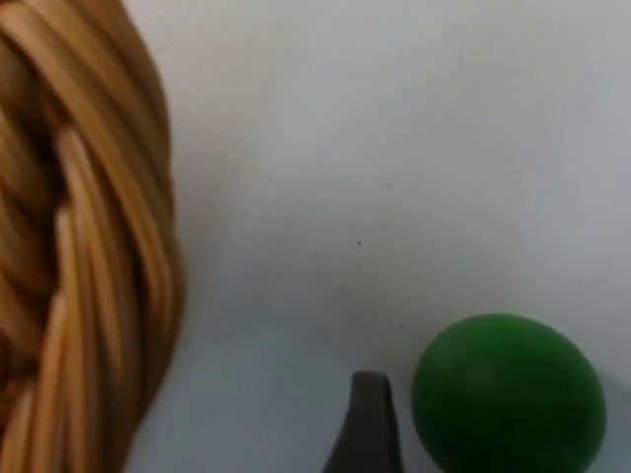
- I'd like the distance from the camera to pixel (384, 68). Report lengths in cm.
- 17.6 cm
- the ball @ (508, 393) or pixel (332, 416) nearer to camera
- the ball @ (508, 393)
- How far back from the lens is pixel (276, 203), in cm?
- 18.0 cm
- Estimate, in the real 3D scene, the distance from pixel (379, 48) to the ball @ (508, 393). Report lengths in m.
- 0.103 m
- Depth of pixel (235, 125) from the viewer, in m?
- 0.181 m
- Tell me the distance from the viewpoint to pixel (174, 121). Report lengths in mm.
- 183 mm
